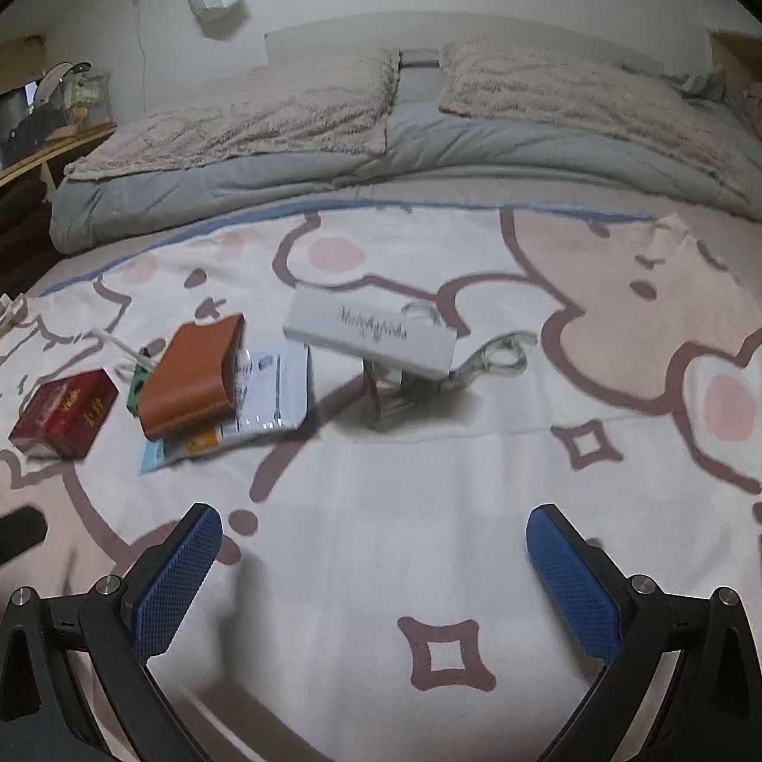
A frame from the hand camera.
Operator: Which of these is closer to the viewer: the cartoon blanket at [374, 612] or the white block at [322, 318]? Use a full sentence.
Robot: Comparing how far the cartoon blanket at [374, 612] and the white block at [322, 318] are from the camera, the nearer is the cartoon blanket.
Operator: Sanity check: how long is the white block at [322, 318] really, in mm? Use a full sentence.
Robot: At its longest, the white block at [322, 318] measures roughly 63 millimetres.
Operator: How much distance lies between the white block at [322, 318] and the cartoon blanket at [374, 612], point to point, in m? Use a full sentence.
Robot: The white block at [322, 318] and the cartoon blanket at [374, 612] are 0.103 metres apart.
